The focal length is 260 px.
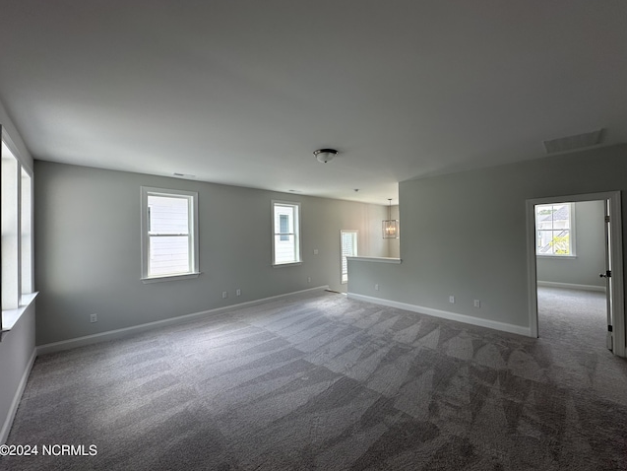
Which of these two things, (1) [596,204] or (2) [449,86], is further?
(1) [596,204]

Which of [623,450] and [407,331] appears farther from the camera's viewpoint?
[407,331]

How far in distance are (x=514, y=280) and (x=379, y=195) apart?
149 inches

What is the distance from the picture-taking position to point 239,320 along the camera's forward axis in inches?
183

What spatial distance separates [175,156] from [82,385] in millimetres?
2723

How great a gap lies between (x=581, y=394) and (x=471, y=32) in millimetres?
3122

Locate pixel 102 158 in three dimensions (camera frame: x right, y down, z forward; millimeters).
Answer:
(-2745, -1008, 3408)

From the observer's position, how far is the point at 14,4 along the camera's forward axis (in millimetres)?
1165

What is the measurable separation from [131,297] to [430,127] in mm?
4752

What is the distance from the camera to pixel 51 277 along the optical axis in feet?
11.4

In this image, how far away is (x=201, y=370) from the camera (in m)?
2.94

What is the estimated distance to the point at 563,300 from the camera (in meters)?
5.69

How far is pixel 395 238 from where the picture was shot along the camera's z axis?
9.47m

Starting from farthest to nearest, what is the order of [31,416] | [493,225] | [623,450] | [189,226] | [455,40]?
1. [189,226]
2. [493,225]
3. [31,416]
4. [623,450]
5. [455,40]

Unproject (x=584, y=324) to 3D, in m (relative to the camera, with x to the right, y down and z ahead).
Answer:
(4.30, 1.41, 4.17)

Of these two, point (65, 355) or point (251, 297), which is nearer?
point (65, 355)

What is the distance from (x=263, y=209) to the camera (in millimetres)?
5873

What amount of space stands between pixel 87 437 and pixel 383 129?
360 centimetres

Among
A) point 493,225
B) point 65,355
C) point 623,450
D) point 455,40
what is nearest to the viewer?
point 455,40

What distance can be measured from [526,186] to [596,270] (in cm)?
502

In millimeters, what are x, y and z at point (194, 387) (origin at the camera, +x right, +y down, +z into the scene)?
(-1191, 1520, 2617)

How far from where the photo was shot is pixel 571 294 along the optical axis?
620 cm

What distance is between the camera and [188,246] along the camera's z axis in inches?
189
